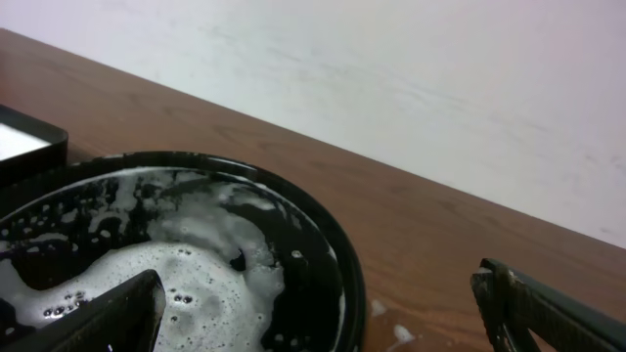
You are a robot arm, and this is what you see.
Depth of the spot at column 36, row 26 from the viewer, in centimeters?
It's roughly 73.7 cm from the lens.

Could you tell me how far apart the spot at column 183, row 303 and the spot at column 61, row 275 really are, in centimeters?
Just about 10.4 cm.

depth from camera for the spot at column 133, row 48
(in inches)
Around 26.9 in.

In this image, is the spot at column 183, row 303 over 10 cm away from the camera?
yes

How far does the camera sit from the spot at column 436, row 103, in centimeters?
The spot at column 436, row 103 sits about 55.6 cm away.

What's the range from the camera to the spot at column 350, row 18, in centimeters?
Maybe 53.5 cm.

